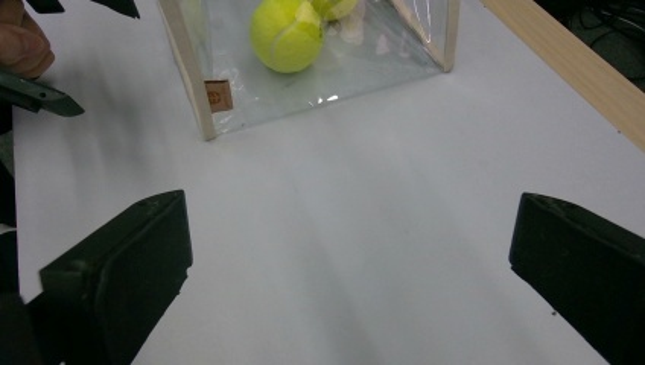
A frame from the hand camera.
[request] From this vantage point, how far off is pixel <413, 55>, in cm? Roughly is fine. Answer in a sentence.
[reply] In camera coordinates, pixel <413, 55> has a depth of 34 centimetres.
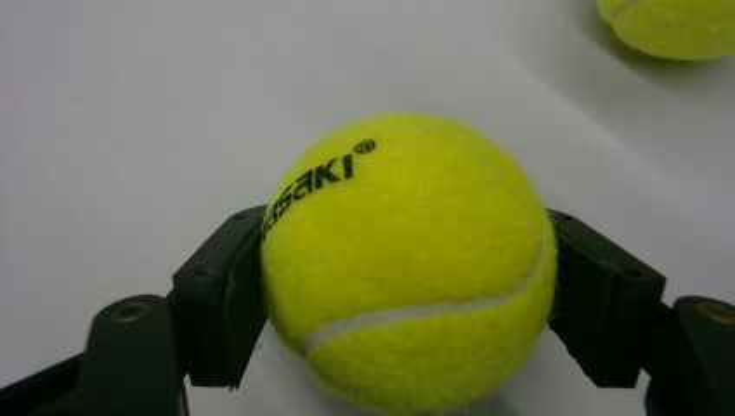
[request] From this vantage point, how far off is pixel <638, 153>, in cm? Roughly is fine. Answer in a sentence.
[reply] In camera coordinates, pixel <638, 153> has a depth of 13 centimetres.
